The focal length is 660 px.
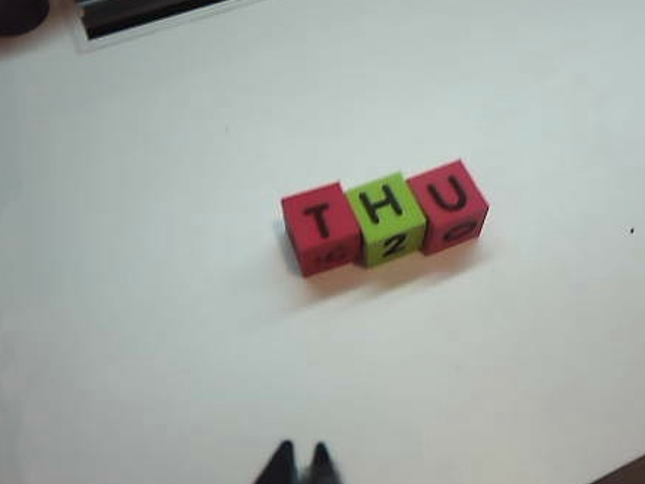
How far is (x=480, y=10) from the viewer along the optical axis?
68.2 centimetres

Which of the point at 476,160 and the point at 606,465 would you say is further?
the point at 476,160

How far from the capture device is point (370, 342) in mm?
521

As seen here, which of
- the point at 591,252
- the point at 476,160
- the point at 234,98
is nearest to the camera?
the point at 591,252

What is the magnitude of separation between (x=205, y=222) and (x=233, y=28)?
0.23m

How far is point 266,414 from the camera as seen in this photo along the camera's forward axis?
49.9 cm

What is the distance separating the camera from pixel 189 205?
58.6 cm

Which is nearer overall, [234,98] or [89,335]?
[89,335]

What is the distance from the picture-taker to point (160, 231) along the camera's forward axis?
1.888ft

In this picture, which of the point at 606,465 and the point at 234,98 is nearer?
the point at 606,465

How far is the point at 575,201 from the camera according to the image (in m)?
0.57

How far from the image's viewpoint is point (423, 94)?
634 millimetres

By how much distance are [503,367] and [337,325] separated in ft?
0.43

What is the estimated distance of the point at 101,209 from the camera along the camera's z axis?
23.17 inches

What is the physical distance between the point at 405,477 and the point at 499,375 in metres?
0.10

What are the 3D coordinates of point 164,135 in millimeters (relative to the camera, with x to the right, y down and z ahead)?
(-146, -100, 624)

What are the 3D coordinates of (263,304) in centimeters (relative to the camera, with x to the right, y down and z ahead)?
(-4.7, 5.0, 54.0)

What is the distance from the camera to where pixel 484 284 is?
0.54m

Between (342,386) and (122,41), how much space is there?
419 millimetres

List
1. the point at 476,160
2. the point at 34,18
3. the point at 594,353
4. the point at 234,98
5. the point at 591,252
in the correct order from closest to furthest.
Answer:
the point at 594,353 < the point at 591,252 < the point at 476,160 < the point at 234,98 < the point at 34,18

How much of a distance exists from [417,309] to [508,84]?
25.7 cm

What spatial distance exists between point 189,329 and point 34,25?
38.4cm

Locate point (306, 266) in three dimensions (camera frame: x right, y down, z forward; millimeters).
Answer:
(-13, 20, 534)
